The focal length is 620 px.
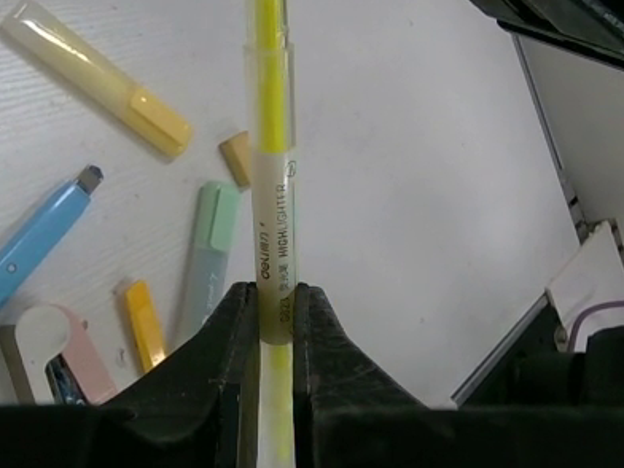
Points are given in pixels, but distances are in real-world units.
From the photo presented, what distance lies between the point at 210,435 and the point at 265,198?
73mm

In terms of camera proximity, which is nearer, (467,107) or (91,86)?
(91,86)

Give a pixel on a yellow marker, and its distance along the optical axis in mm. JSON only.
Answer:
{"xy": [94, 78], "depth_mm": 350}

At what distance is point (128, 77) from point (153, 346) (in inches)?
6.23

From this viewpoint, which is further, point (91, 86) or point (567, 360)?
point (567, 360)

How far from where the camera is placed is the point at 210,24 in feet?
1.369

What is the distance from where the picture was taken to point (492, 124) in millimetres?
650

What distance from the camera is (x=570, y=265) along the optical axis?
713 millimetres

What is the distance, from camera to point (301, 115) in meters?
0.464

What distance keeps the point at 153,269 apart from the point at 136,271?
0.45 inches

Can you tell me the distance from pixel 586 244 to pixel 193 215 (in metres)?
0.540

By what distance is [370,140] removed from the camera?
51.2 cm

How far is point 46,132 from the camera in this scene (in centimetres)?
33.3

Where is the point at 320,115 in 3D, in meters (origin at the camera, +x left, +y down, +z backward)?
(-0.007, -0.091, -0.477)

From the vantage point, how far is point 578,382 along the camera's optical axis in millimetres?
539

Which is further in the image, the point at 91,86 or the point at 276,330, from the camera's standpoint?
the point at 91,86

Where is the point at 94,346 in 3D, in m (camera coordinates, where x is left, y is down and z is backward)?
(0.118, 0.061, -0.336)

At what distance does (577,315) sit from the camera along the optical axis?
706 millimetres
